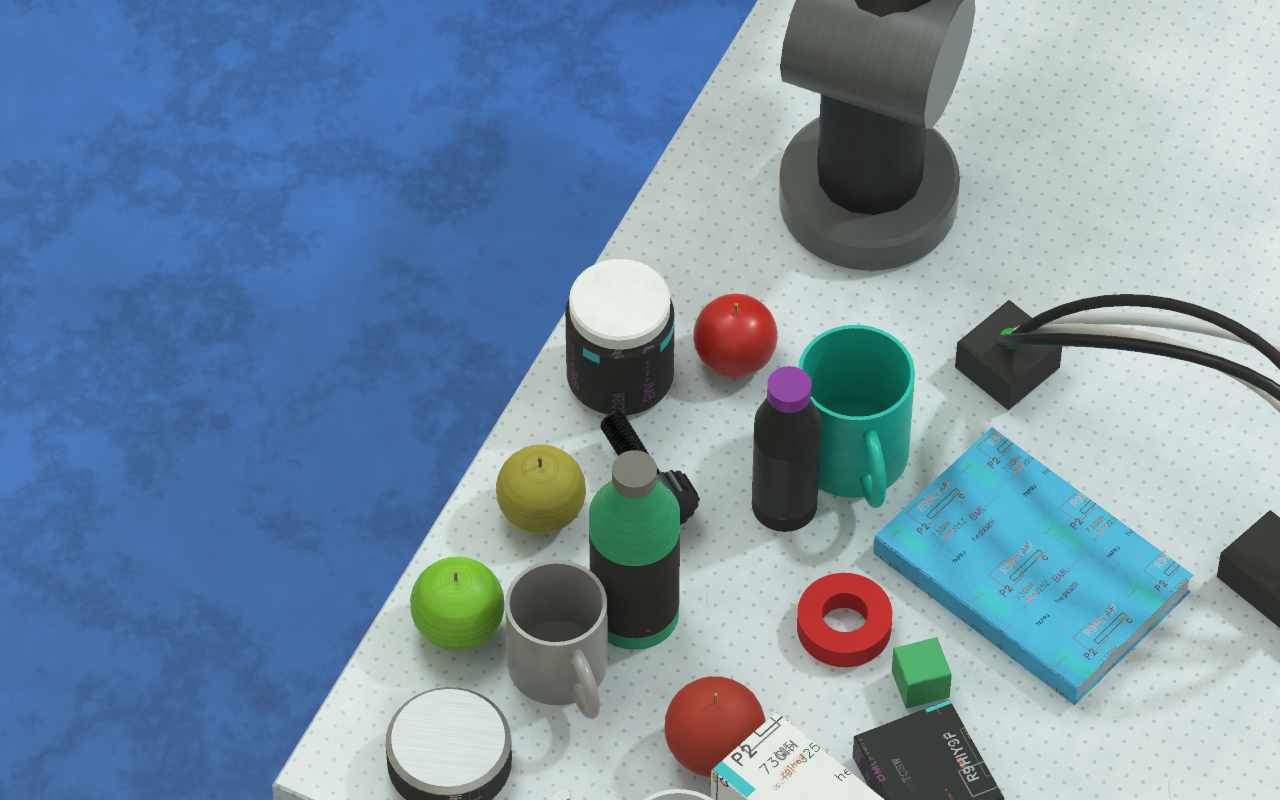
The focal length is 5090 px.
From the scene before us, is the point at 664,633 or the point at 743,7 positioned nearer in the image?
the point at 664,633

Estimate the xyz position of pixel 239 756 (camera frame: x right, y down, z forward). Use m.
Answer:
(-0.335, 0.298, 4.252)

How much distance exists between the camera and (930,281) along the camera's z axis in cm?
370.5

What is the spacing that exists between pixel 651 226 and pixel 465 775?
19.90 inches

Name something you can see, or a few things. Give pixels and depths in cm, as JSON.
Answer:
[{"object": "jar", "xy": [619, 337], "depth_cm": 355.9}, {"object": "bottle", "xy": [786, 452], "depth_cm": 349.9}]

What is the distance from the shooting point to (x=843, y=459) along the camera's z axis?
355.9 centimetres

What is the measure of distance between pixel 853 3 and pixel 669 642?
1.519 ft

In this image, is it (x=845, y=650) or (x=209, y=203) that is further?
(x=209, y=203)

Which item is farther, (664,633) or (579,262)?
(579,262)

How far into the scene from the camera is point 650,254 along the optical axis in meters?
3.719

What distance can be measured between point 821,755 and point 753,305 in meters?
0.383

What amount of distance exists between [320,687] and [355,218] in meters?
0.495

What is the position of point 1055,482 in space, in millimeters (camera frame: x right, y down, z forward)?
(292, 58, 3577)

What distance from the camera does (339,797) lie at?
345.6cm

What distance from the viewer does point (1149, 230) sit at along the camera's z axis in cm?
373.2

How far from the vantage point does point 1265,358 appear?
12.027 ft

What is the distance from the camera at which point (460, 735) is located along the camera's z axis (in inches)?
135.58

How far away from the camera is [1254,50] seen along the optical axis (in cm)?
382.9
